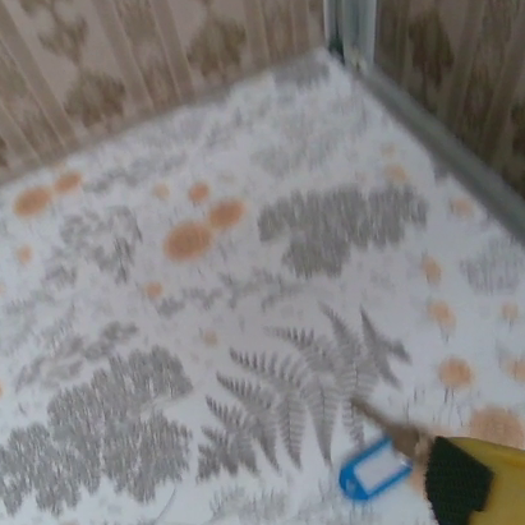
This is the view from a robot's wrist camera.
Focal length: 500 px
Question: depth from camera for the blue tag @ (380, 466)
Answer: around 11 in

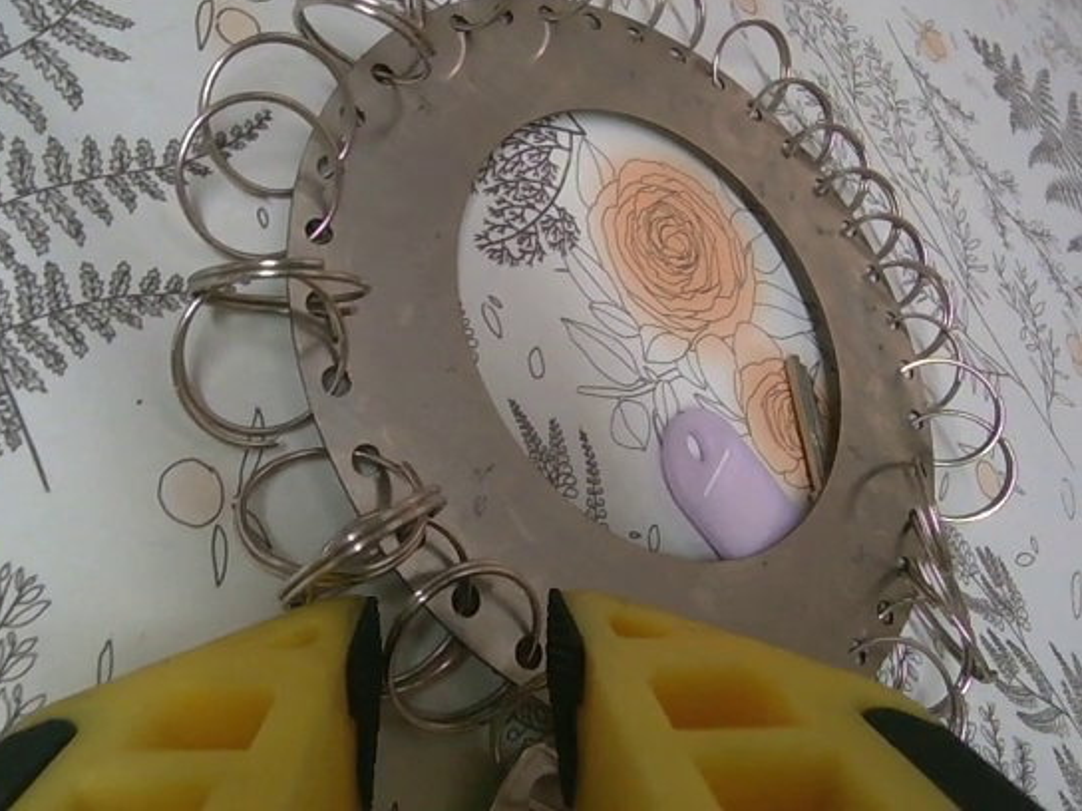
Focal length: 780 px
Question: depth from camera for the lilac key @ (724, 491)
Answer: around 5 in

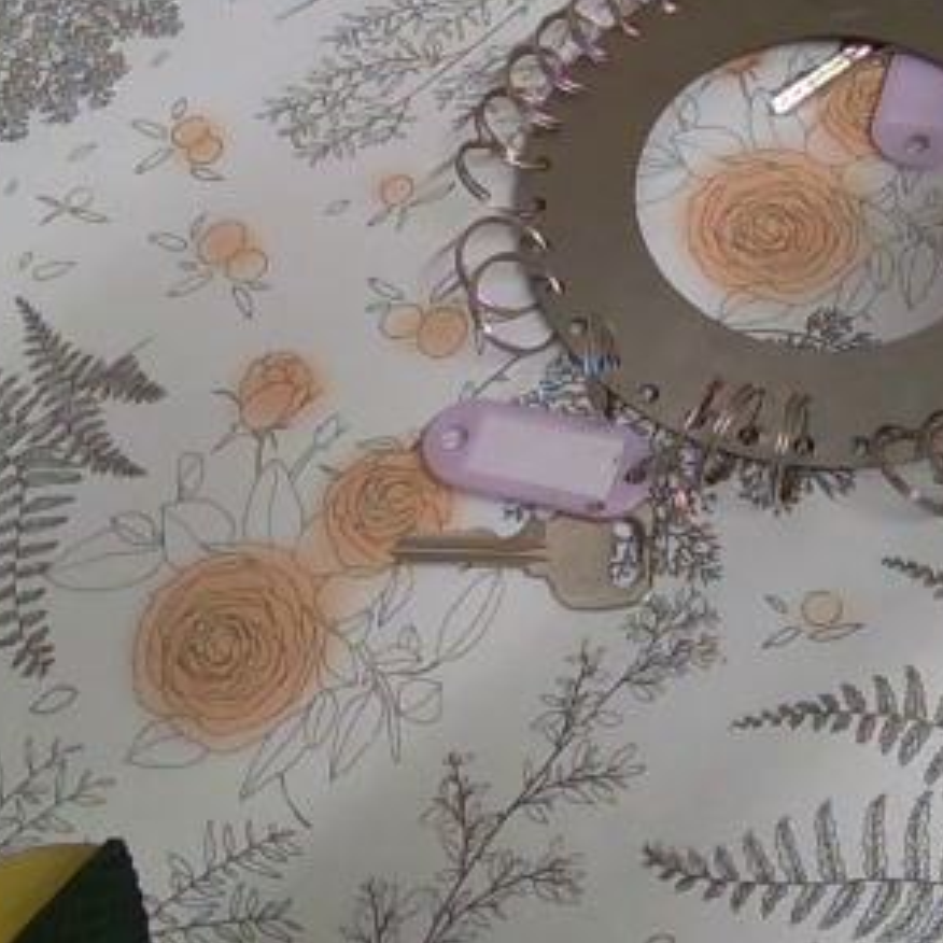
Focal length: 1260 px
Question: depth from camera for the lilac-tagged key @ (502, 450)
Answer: around 10 in

